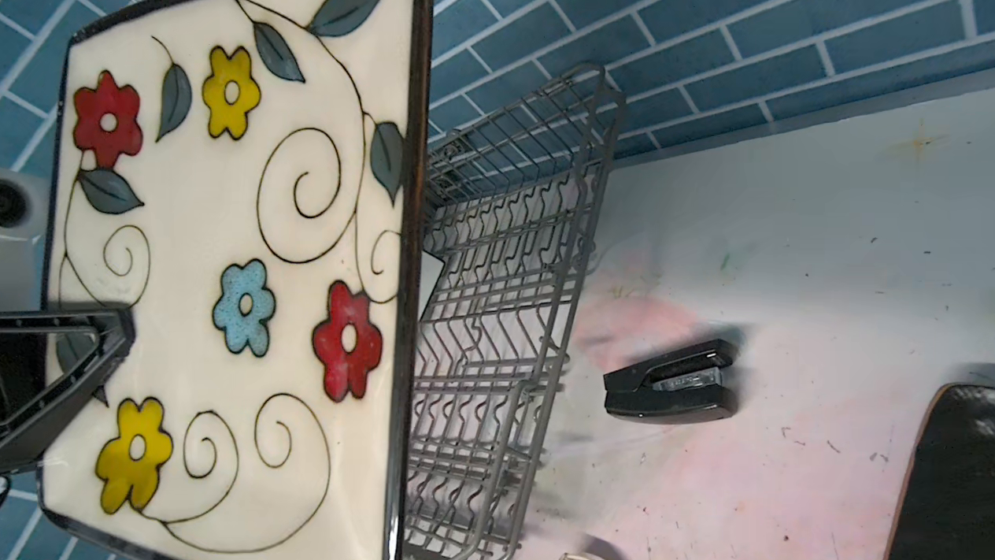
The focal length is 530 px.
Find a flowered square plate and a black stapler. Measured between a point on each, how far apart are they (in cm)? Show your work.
Flowered square plate: pixel (240, 151), depth ≈ 19.7 cm
Black stapler: pixel (670, 391), depth ≈ 38.7 cm
Gap in the image plane ≈ 22.7 cm
Depth gap = 38.7 - 19.7 = 19.0 cm
Total distance = sqrt(gap in the image plane^2 + depth gap^2) = sqrt(22.7^2 + 19.0^2) = 29.6 cm
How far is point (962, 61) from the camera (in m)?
0.390
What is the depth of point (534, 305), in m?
0.557
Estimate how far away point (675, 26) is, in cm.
43.9
